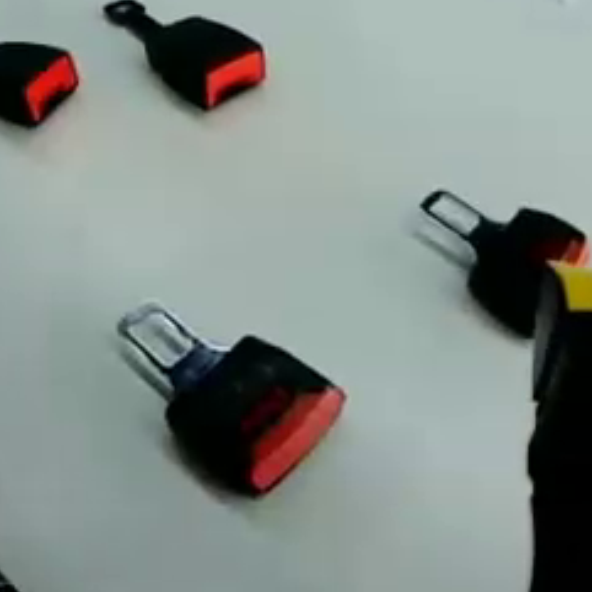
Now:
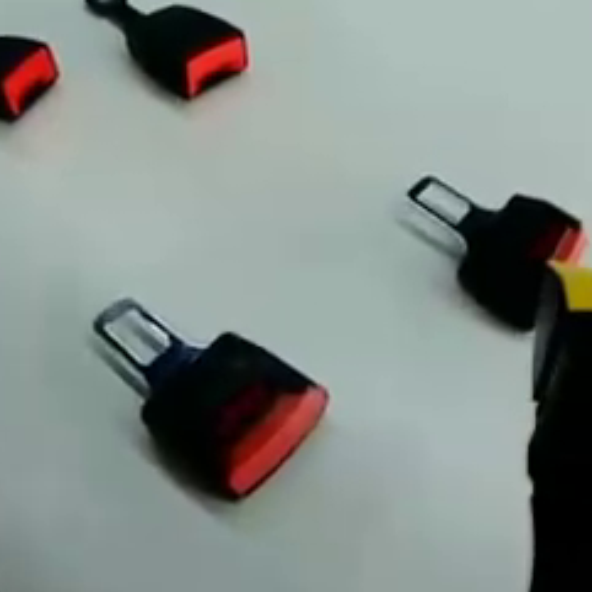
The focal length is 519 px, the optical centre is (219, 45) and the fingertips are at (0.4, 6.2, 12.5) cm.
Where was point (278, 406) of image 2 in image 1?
[298, 406]
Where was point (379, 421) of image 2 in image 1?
[390, 425]
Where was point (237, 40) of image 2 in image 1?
[255, 53]
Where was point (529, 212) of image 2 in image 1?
[535, 224]
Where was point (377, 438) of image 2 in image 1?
[388, 441]
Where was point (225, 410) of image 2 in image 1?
[246, 410]
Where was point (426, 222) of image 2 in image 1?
[439, 233]
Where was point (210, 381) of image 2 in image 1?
[231, 383]
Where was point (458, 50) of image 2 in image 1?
[469, 66]
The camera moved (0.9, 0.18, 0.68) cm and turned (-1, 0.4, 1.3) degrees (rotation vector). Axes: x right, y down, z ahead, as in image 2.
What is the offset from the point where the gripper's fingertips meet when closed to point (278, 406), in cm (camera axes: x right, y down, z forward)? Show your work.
Match in image 1: (298, 406)
Lens distortion: too large to triangulate
Depth ~ 13.3 cm
Right of the camera ~ 1.9 cm
Down from the camera ~ 11.3 cm
From the fingertips = (right, down, depth) - fingertips = (1.9, 11.3, 13.3) - (0.4, 6.2, 12.5) = (1.5, 5.1, 0.8) cm
Between the fingers? no
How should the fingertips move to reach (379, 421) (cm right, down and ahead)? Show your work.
Match in image 1: (390, 425)
Lens distortion: too large to triangulate
Depth ~ 14.2 cm
Right of the camera ~ 5.7 cm
Down from the camera ~ 13.3 cm
From the fingertips = (right, down, depth) - fingertips = (5.7, 13.3, 14.2) - (0.4, 6.2, 12.5) = (5.3, 7.1, 1.7) cm
Between the fingers? no
